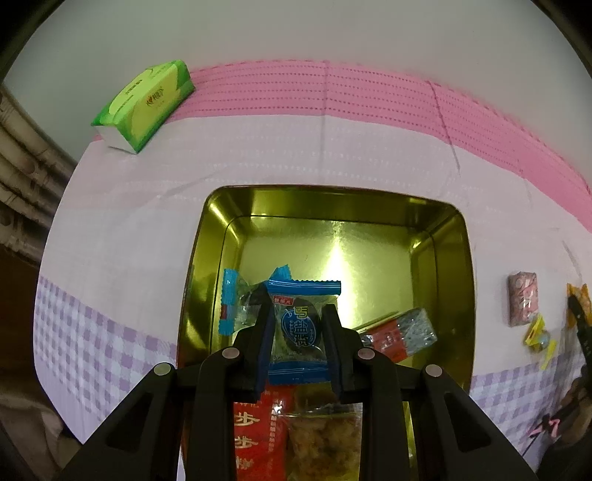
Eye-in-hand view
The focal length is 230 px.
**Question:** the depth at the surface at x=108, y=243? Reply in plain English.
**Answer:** About 186 millimeters.

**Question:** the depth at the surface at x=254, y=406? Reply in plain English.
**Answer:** About 116 millimeters.

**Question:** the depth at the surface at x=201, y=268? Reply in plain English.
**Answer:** About 134 millimeters.

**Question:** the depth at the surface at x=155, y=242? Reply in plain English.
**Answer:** About 182 millimeters.

